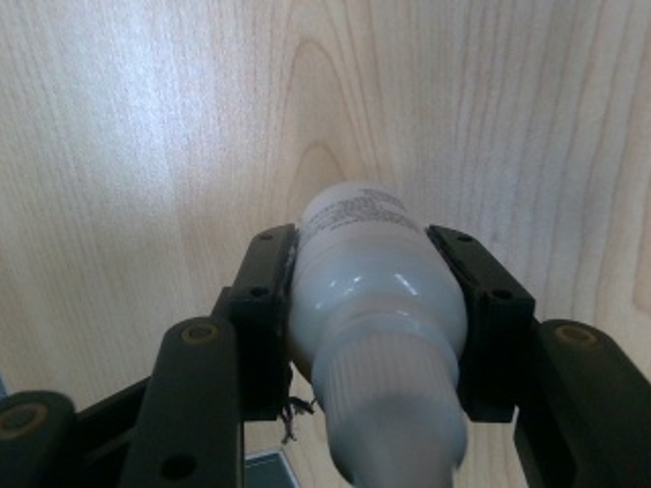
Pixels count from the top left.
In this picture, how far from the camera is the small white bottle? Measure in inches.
2.9 inches.
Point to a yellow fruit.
This image doesn't seem to have a yellow fruit in it.
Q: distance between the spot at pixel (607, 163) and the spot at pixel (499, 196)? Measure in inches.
1.4 inches.
